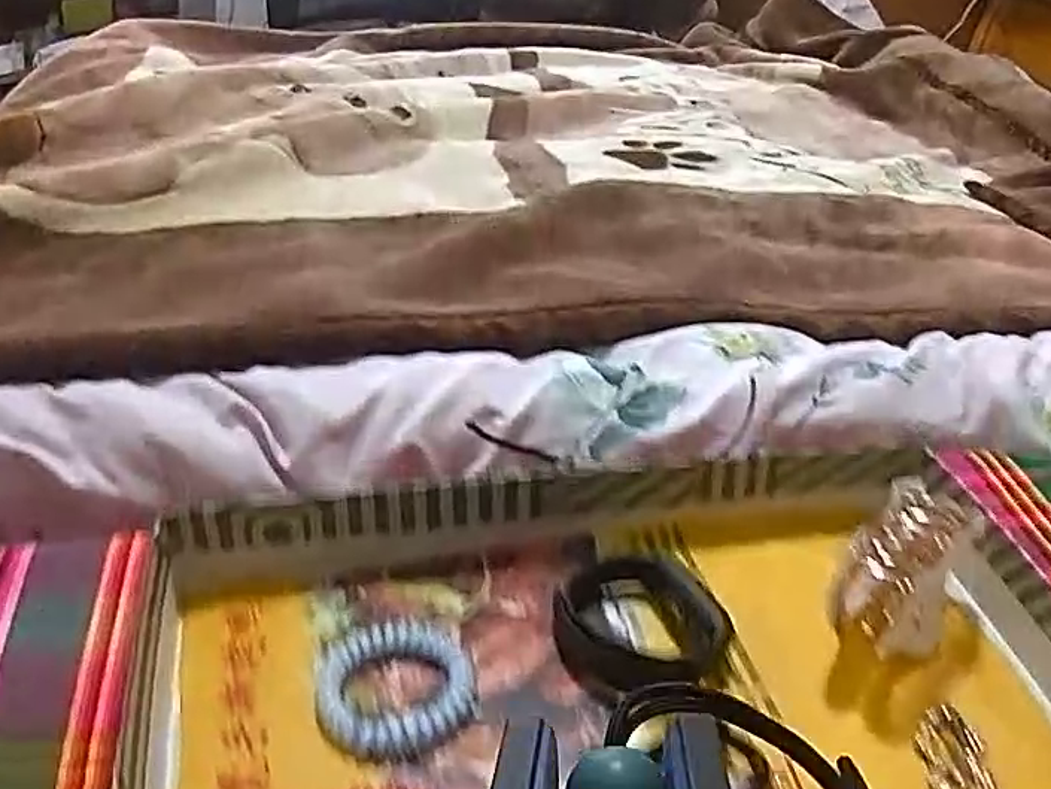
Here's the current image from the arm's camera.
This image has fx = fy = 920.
Towing the black wristband at pixel column 597, row 655 and the teal bead at pixel column 622, row 782 away from the lens together, is the black wristband at pixel column 597, row 655 the trailing one?
No.
Suppose someone insists the black wristband at pixel column 597, row 655 is not farther from the camera than the teal bead at pixel column 622, row 782. Are they right or wrong?
Wrong.
